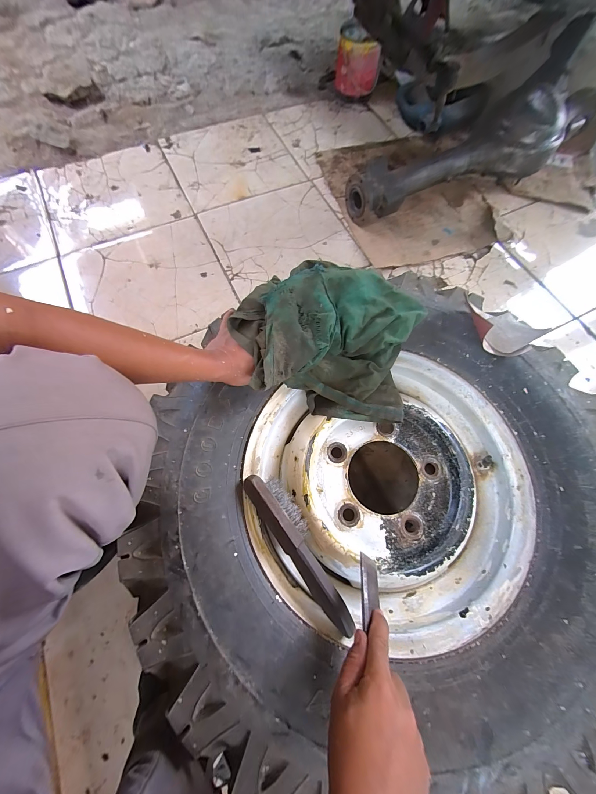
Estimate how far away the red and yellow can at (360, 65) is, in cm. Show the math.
Edges: (361, 26), (354, 99)
Actual span ≈ 26.8 cm
Span in pixels = √((361 − 354)² + (99 − 26)²) = 73 px
Focal length ≈ 270 px
Depth = focal length × actual span ÷ span in pixels = 270 × 26.8 ÷ 73 = 99.1 cm
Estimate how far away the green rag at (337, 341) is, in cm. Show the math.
Edges: (228, 317), (424, 316)
Actual span ≈ 32.0 cm
Span in pixels = √((424 − 228)² + (317 − 316)²) = 196 px
Depth = focal length × actual span ÷ span in pixels = 270 × 32.0 ÷ 196 = 44.1 cm
